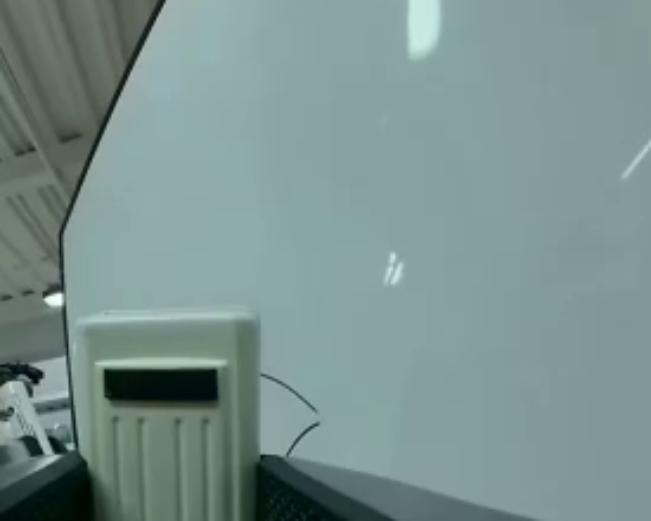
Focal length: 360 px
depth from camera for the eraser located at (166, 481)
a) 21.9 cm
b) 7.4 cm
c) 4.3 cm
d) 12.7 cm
b
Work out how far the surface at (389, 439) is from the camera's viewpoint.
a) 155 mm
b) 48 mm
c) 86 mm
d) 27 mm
a
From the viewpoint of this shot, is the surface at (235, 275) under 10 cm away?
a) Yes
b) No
b
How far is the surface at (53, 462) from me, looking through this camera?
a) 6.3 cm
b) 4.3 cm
a
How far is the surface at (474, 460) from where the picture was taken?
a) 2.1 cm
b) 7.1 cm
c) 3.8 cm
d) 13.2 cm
d
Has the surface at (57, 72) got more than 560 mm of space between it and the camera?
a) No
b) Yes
b
